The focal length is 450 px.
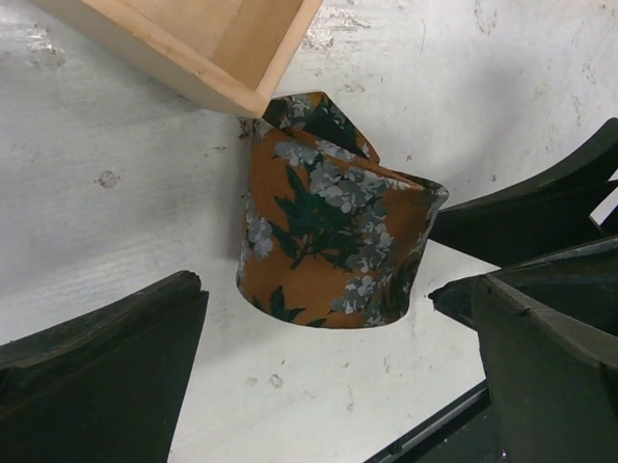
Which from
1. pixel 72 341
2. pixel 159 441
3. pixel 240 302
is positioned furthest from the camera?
pixel 240 302

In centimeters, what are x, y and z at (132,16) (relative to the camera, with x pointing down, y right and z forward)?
(-5.8, -4.7, 12.6)

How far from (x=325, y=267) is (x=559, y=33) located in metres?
0.282

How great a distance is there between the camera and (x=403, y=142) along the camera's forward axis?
26.5 centimetres

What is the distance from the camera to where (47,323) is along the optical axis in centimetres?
18.8

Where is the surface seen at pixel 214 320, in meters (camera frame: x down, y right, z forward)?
(0.044, -0.046, 0.228)

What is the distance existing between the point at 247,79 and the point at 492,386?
12.6 cm

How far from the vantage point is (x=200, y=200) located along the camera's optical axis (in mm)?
208

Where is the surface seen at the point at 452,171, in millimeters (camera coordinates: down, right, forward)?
(-40, 97, 297)

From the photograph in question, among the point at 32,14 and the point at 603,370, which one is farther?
the point at 32,14

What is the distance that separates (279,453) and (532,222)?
0.204 meters

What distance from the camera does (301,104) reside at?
212 millimetres

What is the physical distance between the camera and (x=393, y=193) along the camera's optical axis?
6.83 inches

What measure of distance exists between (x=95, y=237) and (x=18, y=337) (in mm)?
47

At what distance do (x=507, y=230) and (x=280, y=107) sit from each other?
0.453 feet

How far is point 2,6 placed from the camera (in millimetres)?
153

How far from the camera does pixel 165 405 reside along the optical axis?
0.123 metres

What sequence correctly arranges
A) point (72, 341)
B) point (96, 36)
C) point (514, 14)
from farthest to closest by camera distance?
point (514, 14)
point (96, 36)
point (72, 341)

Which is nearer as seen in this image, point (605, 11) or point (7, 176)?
point (7, 176)

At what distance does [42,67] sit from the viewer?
16.3cm

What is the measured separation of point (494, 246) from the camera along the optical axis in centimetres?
24.4

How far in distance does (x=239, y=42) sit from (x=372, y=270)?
0.344 ft

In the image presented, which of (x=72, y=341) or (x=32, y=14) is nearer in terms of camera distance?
(x=72, y=341)
